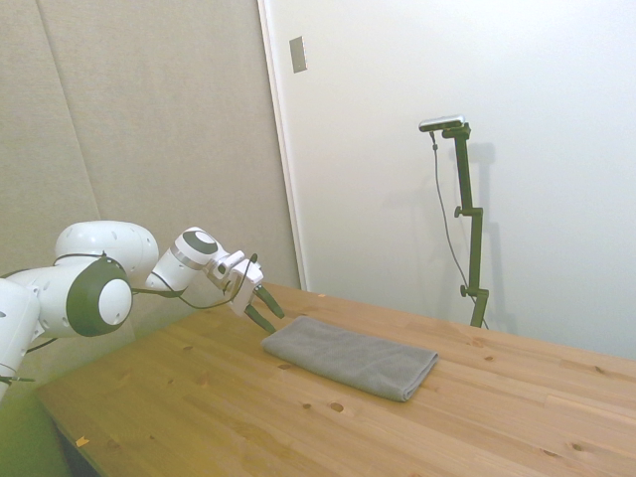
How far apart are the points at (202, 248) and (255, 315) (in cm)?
23.7
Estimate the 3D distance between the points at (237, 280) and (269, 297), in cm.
9.8
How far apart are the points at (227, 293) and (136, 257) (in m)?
0.367
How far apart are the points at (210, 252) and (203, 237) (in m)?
0.047
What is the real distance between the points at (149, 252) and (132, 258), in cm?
4.7
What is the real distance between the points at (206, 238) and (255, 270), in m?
0.155
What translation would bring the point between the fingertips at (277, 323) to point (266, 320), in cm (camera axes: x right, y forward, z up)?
-3.3, 3.9, 0.0
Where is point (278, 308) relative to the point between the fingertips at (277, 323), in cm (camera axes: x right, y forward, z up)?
0.6, -3.0, 4.4
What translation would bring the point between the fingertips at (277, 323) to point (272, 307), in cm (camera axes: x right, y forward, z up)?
-0.9, -3.7, 4.8
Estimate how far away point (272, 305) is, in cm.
98.4
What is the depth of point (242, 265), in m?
0.974
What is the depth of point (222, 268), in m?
0.997
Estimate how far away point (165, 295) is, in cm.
96.0
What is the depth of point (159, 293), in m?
0.943
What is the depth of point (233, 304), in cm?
108.2
